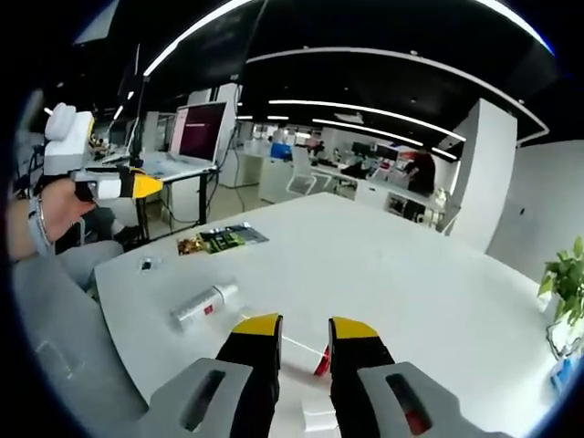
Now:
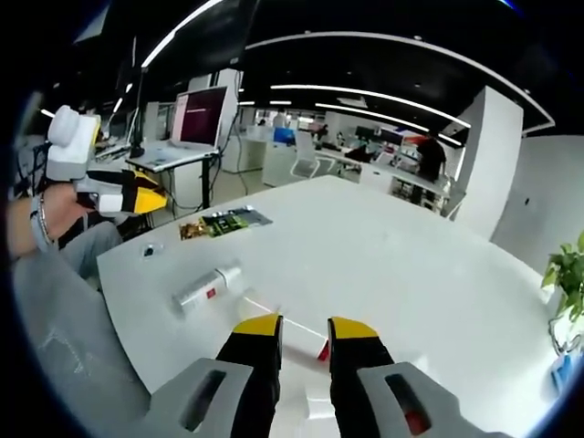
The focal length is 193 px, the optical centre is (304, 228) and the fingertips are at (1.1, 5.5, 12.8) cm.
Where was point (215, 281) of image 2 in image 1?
[213, 298]
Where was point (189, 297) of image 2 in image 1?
[187, 313]
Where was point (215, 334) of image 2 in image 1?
[212, 349]
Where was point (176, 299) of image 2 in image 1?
[174, 315]
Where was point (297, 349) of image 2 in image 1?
[293, 365]
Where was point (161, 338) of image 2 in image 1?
[159, 352]
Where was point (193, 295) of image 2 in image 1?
[191, 311]
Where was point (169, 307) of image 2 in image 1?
[167, 322]
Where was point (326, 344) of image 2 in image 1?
[322, 357]
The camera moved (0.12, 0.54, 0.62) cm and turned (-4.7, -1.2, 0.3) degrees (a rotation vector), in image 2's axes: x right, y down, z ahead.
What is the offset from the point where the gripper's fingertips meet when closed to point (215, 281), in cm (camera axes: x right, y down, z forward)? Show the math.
Match in image 1: (213, 298)
Lens distortion: too large to triangulate
Estimated depth ≈ 24.6 cm
Right of the camera ≈ -12.5 cm
Down from the camera ≈ 7.5 cm
From the fingertips = (right, down, depth) - fingertips = (-12.5, 7.5, 24.6) - (1.1, 5.5, 12.8) = (-13.6, 2.0, 11.8) cm
Between the fingers? no
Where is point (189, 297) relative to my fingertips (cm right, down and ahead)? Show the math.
Match in image 1: (187, 313)
Lens distortion: too large to triangulate
Estimated depth ≈ 20.9 cm
Right of the camera ≈ -15.1 cm
Down from the camera ≈ 9.1 cm
From the fingertips = (right, down, depth) - fingertips = (-15.1, 9.1, 20.9) - (1.1, 5.5, 12.8) = (-16.2, 3.6, 8.1) cm
Between the fingers? no
